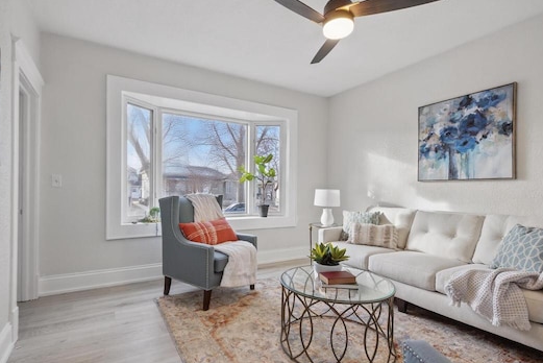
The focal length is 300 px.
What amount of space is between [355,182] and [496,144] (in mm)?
1763

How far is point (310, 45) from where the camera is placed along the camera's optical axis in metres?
3.22

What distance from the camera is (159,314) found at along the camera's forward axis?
2.41 meters

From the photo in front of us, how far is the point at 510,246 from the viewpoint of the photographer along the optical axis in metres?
2.28

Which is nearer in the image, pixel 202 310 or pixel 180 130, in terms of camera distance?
pixel 202 310

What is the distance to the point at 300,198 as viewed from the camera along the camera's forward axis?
183 inches

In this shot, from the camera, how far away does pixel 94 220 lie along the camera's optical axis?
9.96 ft

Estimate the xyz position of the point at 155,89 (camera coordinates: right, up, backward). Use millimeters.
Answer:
(-1326, 1045, -3418)

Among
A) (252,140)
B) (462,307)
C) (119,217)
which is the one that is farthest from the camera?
(252,140)

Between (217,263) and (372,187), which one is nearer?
(217,263)

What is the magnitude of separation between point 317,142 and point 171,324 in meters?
3.46

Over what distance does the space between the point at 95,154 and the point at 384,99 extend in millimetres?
3527

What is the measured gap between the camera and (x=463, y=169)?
3158 millimetres

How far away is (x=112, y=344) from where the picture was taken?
191 centimetres

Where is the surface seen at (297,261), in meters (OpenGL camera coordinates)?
(0.37, -1.17, -4.35)

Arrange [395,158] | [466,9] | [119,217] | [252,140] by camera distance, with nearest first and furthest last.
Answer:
[466,9] → [119,217] → [395,158] → [252,140]

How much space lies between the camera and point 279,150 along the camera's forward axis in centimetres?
467

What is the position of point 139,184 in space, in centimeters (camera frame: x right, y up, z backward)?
(-161, -4, -356)

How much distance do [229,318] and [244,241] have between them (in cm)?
90

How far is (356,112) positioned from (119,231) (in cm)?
350

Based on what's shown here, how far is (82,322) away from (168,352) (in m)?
0.87

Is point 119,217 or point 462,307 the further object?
point 119,217

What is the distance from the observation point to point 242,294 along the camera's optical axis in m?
2.87
